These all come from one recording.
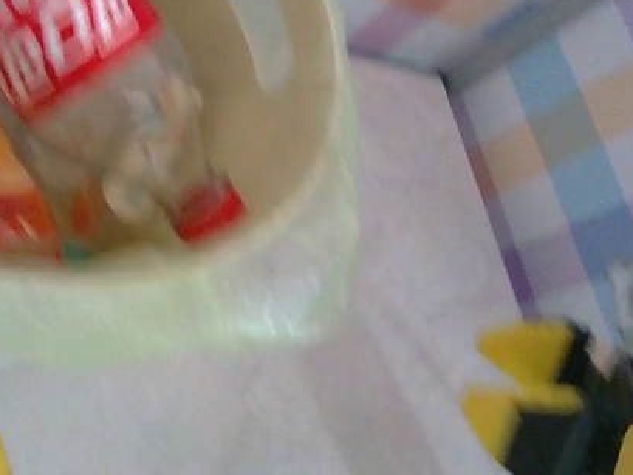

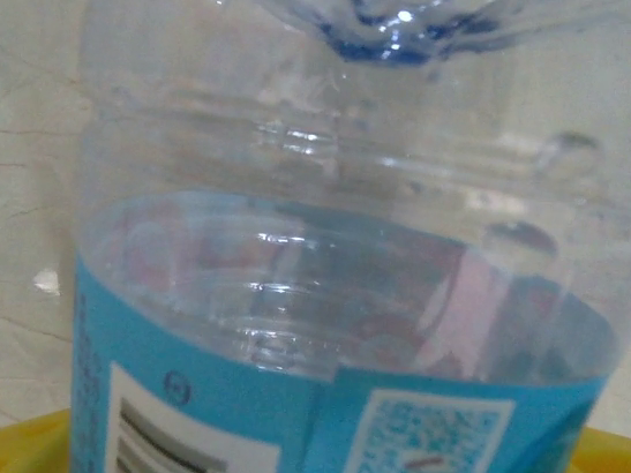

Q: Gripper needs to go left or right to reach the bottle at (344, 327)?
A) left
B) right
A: B) right
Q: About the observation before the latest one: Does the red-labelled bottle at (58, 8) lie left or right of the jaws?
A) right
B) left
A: B) left
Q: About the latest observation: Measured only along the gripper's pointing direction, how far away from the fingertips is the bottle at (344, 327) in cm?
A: 2.3 centimeters
